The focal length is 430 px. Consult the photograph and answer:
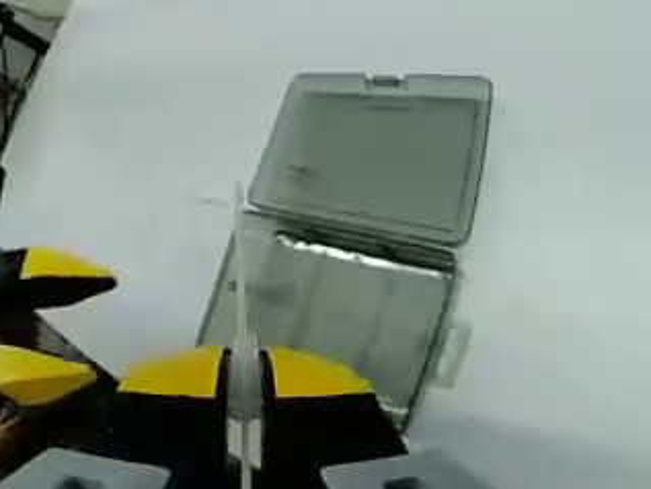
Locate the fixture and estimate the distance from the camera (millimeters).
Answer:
(343, 307), 317 millimeters

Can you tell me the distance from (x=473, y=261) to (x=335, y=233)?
0.100 m

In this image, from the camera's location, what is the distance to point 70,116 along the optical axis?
1.791 feet

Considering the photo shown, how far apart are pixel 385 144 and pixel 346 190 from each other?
0.044 metres

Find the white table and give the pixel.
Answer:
(608, 5)

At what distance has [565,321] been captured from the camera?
25.0 centimetres

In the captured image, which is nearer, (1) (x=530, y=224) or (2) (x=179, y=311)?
(1) (x=530, y=224)

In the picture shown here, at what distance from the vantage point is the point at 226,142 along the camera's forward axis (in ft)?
1.308

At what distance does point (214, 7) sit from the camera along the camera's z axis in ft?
1.493

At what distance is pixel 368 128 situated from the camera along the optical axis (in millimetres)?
318

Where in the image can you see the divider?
(237,333)

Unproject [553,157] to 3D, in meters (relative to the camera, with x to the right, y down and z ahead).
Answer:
(0.163, -0.051, 0.272)

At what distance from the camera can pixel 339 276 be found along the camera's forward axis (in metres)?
0.323

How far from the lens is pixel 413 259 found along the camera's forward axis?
30.1cm

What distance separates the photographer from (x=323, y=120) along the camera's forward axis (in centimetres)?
33.2

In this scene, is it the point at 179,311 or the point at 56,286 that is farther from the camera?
the point at 179,311

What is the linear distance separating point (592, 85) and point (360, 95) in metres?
0.186

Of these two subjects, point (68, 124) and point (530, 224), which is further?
point (68, 124)

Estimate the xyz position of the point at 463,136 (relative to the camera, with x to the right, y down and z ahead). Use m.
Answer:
(0.096, -0.068, 0.280)

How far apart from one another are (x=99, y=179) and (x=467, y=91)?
1.393ft
